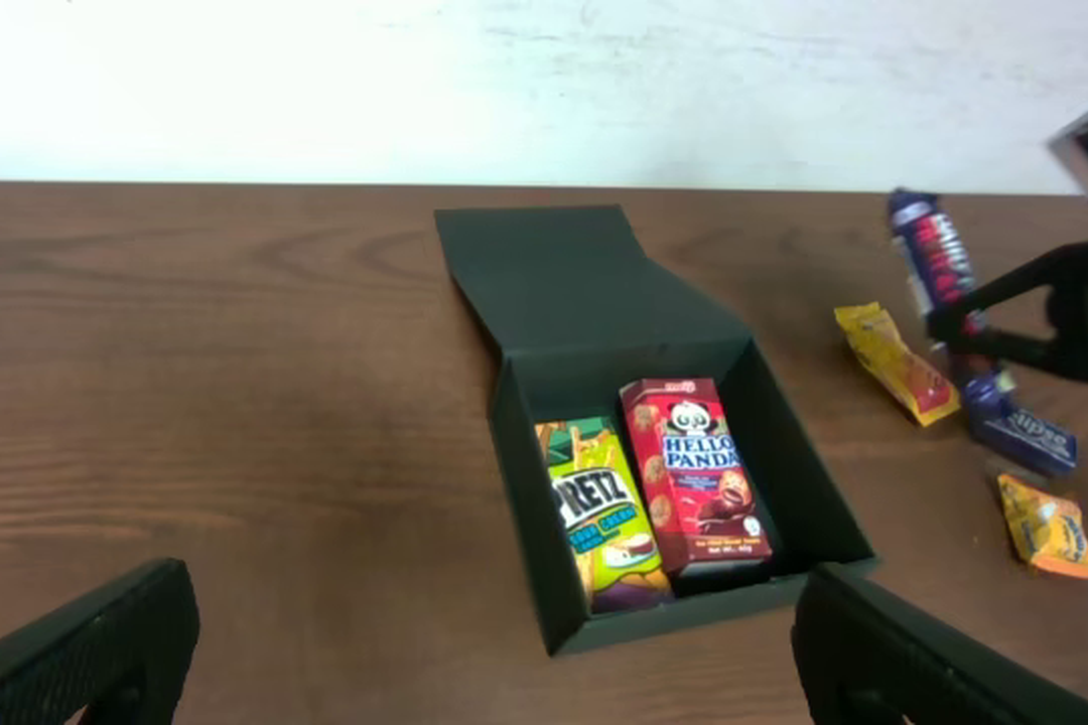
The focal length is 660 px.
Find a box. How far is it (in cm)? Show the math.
Location: (595, 323)
Endpoints: (493, 438), (769, 368)
Span in pixels = √((769 - 493)² + (438 - 368)²) = 285 px
Physical span ≈ 21.2 cm
Depth = focal length · physical span / span in pixels = 660 · 21.2 / 285 = 49.1 cm
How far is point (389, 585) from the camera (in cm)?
42.2
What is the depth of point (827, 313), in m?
0.647
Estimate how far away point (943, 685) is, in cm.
6.5
